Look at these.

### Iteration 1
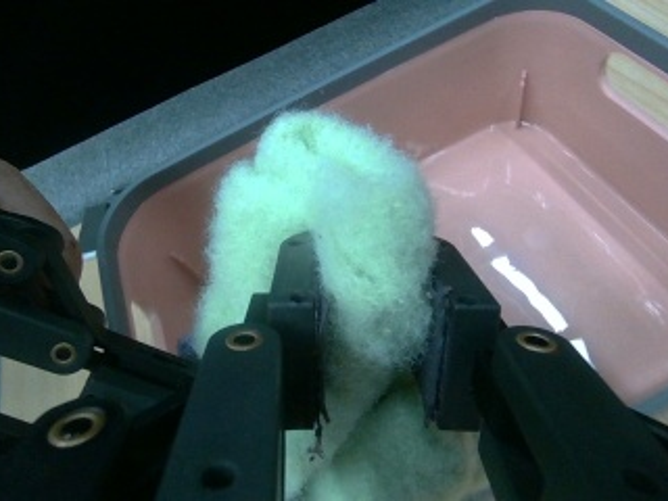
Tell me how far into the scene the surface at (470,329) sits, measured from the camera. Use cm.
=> roughly 7.5 cm

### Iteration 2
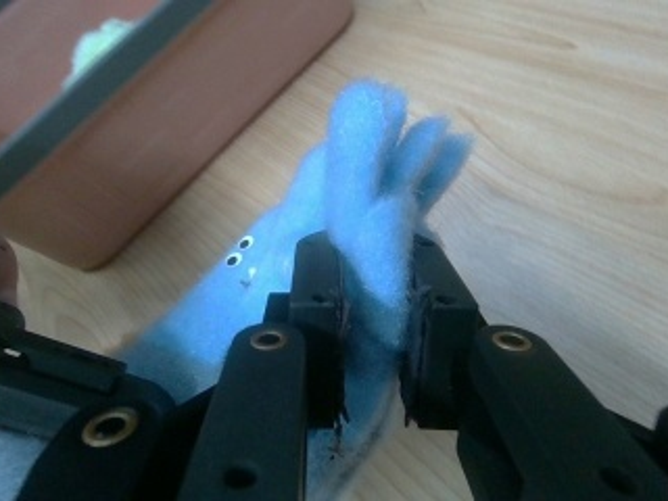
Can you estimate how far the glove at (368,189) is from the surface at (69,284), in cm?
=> roughly 24.1 cm
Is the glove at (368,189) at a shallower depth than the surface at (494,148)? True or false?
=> true
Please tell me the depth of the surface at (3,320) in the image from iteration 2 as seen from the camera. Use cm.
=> roughly 7.9 cm
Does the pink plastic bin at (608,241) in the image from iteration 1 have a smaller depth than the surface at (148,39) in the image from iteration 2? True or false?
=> false
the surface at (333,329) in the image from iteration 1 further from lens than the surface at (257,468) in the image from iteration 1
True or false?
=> true
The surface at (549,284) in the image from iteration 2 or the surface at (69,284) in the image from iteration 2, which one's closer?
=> the surface at (549,284) in the image from iteration 2
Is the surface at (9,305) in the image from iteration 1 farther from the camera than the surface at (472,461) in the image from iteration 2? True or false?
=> true
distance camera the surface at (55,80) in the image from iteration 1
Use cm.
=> roughly 95.6 cm
